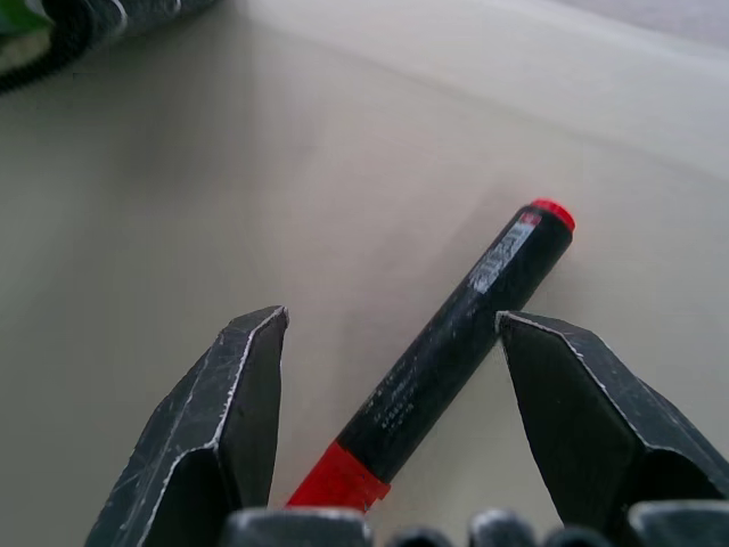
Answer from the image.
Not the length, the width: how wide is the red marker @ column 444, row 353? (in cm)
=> Something like 1.7 centimetres.
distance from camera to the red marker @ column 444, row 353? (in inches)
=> It's roughly 4.7 inches from the lens.
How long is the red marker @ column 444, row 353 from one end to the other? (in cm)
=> Maybe 10.3 centimetres.
